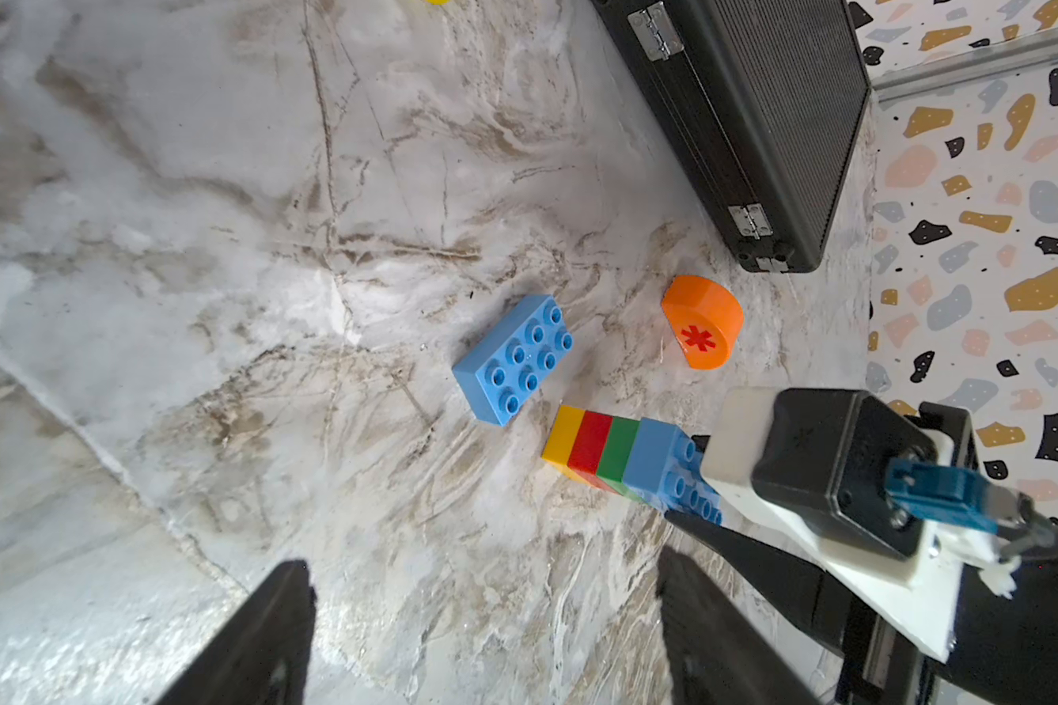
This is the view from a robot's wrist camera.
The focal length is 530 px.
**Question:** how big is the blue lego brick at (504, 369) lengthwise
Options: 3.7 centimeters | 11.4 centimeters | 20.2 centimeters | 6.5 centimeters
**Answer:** 6.5 centimeters

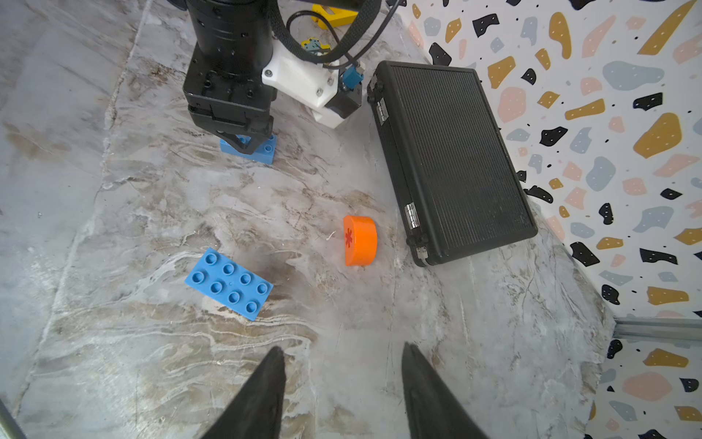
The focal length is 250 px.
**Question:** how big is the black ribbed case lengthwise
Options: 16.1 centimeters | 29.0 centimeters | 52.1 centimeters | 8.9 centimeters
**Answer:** 29.0 centimeters

